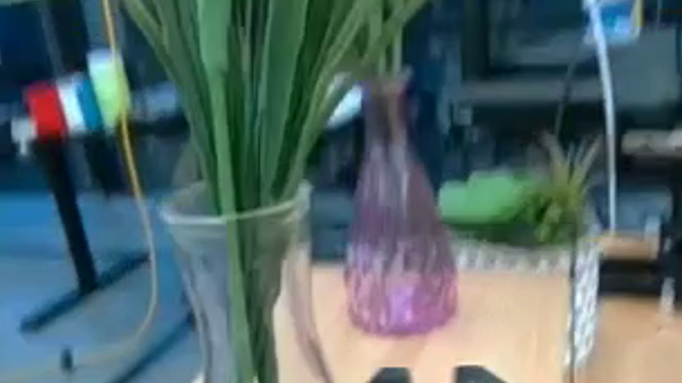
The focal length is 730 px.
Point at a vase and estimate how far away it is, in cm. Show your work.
Position in the image: (402, 278)
Endpoints: (401, 79), (401, 334)
Size in pixels = 334 − 79 = 255 px
Real size ≈ 14.7 cm
Depth = focal length × real size ÷ size in pixels = 730 × 14.7 ÷ 255 = 42.1 cm
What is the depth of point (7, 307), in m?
3.088
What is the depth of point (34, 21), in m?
3.868
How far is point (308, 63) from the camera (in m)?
0.204
